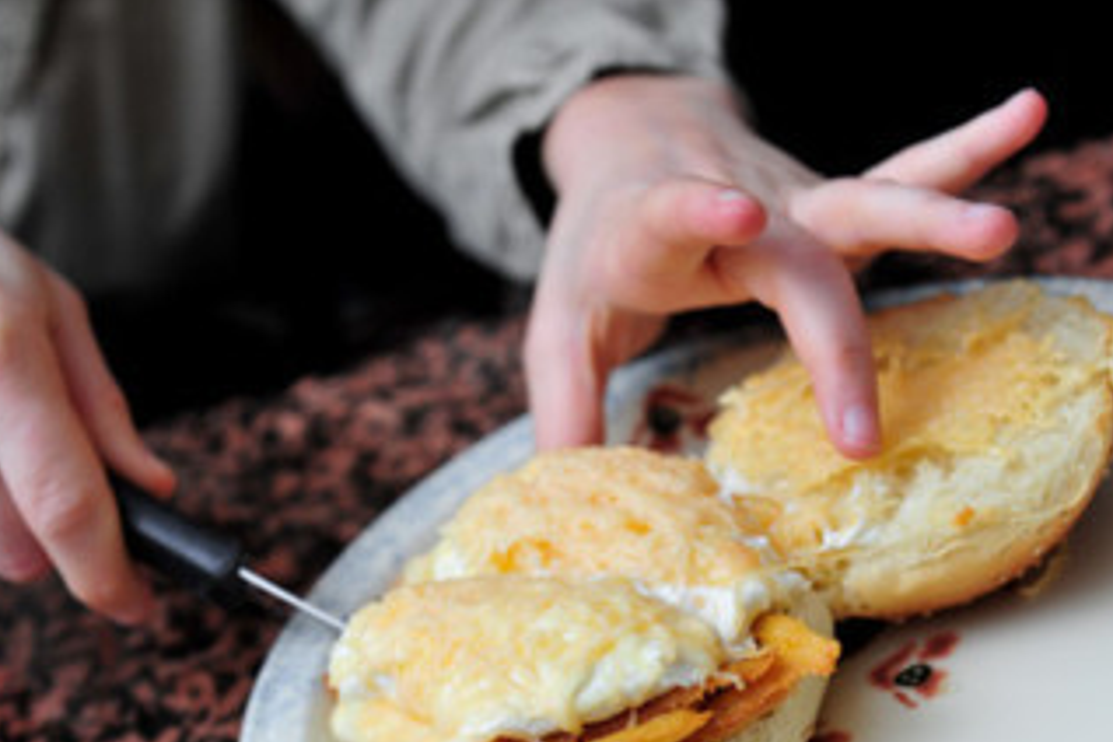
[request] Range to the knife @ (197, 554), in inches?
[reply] Roughly 17.9 inches
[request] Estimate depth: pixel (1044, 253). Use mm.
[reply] Roughly 562 millimetres
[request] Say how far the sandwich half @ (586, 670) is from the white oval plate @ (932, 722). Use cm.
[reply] Roughly 8.3 centimetres
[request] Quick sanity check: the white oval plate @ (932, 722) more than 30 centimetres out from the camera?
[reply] Yes
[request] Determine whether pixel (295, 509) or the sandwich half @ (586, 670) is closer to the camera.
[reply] The sandwich half @ (586, 670)
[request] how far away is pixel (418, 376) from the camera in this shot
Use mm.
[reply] Roughly 615 millimetres
